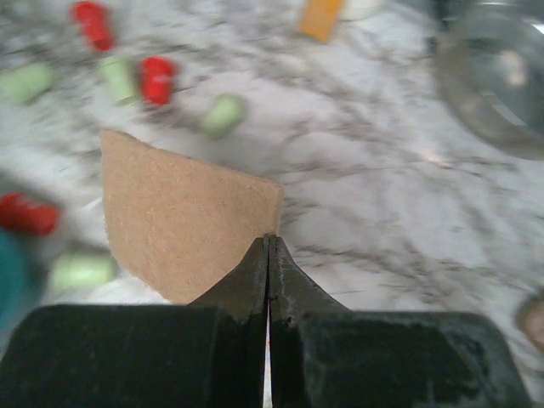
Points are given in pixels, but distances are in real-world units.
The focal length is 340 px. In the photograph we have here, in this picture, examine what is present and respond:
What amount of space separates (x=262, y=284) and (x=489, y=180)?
0.429 meters

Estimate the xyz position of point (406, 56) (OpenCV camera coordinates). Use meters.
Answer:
(0.179, -0.202, 0.448)

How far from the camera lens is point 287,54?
1.354 ft

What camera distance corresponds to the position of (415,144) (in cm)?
41.1

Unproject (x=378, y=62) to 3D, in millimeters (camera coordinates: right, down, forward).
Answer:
(138, -189, 436)

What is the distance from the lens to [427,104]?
431 mm

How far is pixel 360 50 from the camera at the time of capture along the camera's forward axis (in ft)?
1.431

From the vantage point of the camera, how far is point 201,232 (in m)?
0.169

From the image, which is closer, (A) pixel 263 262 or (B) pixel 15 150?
(A) pixel 263 262

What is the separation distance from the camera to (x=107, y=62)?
0.334 metres

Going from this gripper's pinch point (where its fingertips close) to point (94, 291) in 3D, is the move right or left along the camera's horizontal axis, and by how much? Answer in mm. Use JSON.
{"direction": "left", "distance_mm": 158}

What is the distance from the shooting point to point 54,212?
29.9 centimetres

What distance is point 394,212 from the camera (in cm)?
38.1

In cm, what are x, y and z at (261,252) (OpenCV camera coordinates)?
(-0.5, 1.7, 12.1)

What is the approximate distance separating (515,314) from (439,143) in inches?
8.53

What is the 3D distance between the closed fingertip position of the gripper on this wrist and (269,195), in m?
0.023

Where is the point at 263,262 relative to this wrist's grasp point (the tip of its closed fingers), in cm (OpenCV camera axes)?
(0.2, 0.1, -3.9)

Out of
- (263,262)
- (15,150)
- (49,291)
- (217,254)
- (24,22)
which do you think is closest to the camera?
(263,262)

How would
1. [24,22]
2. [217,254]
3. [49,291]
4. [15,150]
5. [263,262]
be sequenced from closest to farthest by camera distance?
1. [263,262]
2. [217,254]
3. [49,291]
4. [15,150]
5. [24,22]

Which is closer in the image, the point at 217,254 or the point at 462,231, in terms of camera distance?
the point at 217,254

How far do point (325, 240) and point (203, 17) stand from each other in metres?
0.307

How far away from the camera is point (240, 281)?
0.306ft

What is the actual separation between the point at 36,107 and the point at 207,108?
173mm

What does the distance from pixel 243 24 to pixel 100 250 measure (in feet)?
1.026

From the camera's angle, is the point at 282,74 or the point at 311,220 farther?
the point at 282,74

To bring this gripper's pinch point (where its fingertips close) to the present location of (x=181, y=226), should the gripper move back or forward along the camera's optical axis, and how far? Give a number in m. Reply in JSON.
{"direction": "forward", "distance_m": 0.029}

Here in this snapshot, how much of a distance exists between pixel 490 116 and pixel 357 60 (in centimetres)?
17.2
